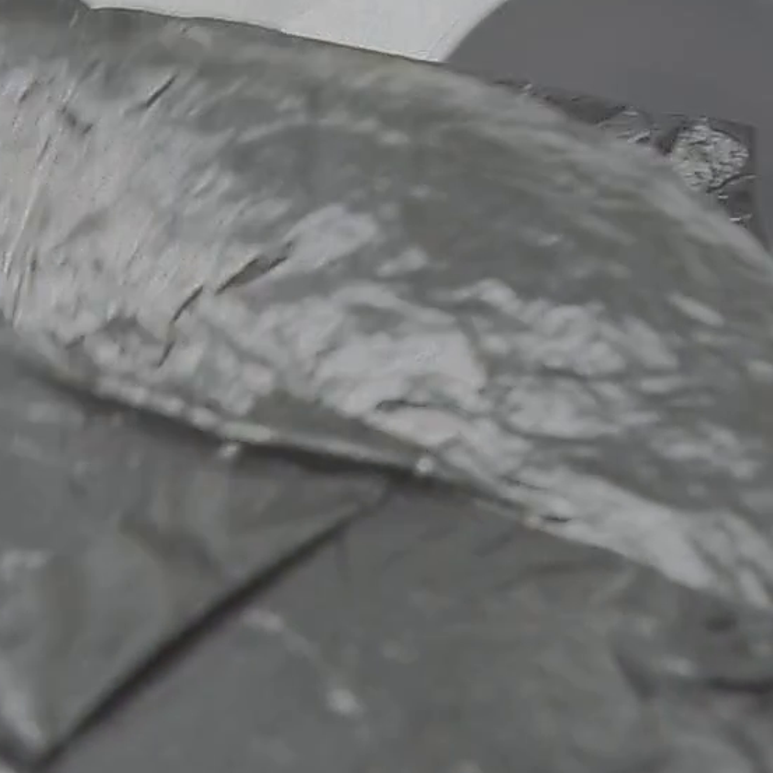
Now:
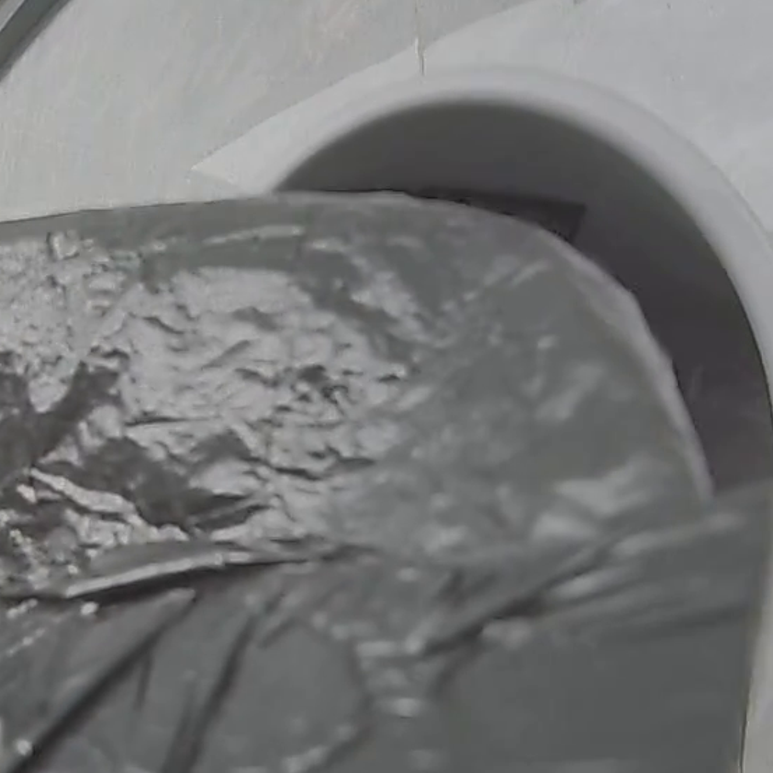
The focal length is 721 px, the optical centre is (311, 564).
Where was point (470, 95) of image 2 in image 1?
out of view
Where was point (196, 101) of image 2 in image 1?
out of view
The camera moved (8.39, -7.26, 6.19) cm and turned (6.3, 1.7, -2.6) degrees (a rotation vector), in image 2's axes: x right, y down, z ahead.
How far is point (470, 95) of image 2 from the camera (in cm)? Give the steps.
Same point in image 1: out of view, so can't triangulate
Depth by eye ≈ 16.5 cm
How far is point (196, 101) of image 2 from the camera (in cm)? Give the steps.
Same point in image 1: out of view, so can't triangulate
Depth by eye ≈ 63.7 cm
